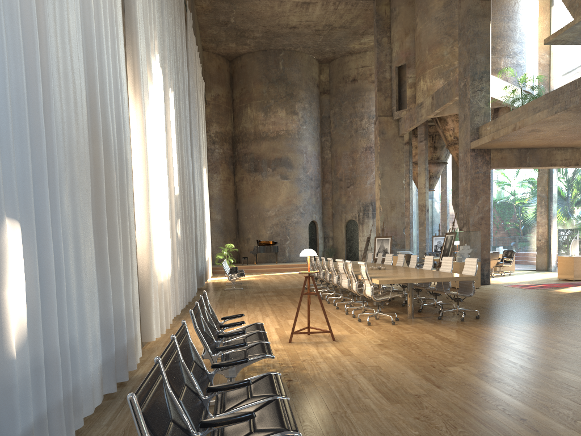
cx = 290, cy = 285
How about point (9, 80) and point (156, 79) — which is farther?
point (156, 79)

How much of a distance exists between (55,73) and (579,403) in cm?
464

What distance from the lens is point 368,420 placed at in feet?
12.5

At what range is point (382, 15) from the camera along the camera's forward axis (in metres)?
20.4

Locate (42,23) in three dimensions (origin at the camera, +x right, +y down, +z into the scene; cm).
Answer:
(-153, -162, 309)

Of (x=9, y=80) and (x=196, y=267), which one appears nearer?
(x=9, y=80)

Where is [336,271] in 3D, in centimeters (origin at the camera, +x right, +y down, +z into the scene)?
(101, -30, 1098)

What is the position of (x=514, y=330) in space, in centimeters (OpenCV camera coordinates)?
(326, 66, 725)

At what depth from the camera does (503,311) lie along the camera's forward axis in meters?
9.17

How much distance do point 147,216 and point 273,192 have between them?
20.6 metres

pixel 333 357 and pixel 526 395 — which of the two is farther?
pixel 333 357

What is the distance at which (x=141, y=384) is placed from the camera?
6.51 feet

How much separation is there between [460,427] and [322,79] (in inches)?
1104

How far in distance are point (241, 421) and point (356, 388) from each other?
238 centimetres

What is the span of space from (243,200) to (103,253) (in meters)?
23.8

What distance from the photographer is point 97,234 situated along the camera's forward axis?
4.31 meters

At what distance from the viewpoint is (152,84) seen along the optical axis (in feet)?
23.8

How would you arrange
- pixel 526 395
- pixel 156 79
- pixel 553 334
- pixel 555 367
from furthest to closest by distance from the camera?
pixel 156 79 → pixel 553 334 → pixel 555 367 → pixel 526 395

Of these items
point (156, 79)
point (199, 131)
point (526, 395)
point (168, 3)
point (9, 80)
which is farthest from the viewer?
point (199, 131)

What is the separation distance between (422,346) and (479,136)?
9714 millimetres

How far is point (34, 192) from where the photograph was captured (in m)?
2.99

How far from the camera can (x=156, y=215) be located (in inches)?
289

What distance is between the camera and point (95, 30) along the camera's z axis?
448cm
